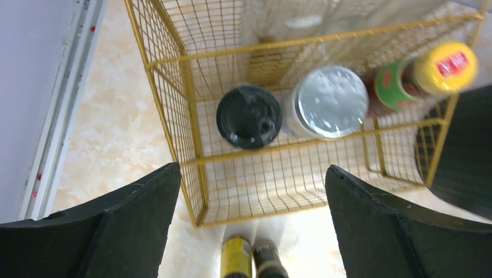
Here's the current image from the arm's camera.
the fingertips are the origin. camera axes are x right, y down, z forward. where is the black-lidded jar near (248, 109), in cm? (-0.1, -4.6, 7.8)
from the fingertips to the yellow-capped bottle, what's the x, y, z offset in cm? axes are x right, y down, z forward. (12.0, -6.1, 0.9)
